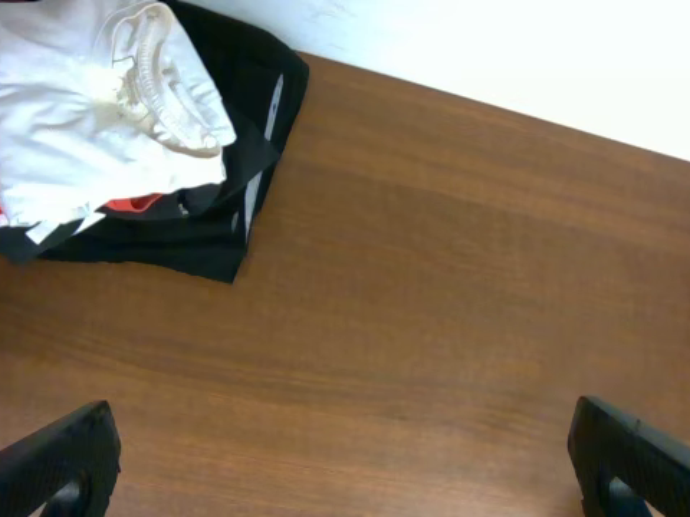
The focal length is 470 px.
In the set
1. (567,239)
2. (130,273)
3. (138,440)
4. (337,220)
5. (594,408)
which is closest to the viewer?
(594,408)

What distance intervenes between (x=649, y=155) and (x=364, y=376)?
0.525 metres

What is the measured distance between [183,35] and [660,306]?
0.654 metres

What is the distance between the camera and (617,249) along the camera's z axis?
61.5 cm

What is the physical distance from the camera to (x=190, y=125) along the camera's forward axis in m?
0.410

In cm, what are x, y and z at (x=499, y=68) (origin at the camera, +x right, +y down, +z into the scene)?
(19.0, -23.4, 56.9)

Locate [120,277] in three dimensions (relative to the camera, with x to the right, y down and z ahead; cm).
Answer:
(-23.5, 2.0, 48.7)

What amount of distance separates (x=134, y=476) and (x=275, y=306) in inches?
8.31

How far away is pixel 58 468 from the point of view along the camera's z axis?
0.076 m

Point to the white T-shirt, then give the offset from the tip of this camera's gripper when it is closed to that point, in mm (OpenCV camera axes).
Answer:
(75, 122), offset (-229, -149, 301)

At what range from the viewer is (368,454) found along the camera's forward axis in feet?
1.610

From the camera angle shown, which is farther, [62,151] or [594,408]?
[62,151]

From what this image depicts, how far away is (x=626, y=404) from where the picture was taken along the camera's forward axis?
0.561 metres

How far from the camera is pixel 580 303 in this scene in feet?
1.916

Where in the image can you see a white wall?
[577,58]

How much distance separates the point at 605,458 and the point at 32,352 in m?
0.515

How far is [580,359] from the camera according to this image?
564 millimetres

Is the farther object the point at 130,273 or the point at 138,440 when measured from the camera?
the point at 130,273

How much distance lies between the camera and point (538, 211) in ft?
1.985
